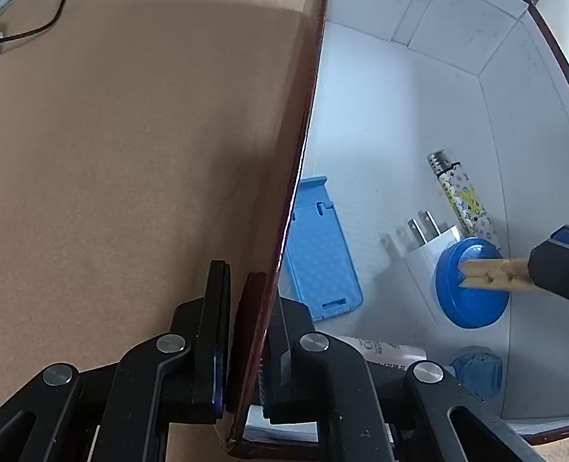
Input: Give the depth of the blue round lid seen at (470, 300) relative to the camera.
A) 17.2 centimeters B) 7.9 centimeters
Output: A
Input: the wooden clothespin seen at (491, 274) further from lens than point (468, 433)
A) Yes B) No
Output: A
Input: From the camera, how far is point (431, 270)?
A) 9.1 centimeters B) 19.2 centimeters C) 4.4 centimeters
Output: B
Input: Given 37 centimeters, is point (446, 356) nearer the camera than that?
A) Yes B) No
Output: A
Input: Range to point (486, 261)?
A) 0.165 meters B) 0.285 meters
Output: A
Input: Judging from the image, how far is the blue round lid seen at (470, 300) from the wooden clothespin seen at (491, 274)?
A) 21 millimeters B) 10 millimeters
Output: A
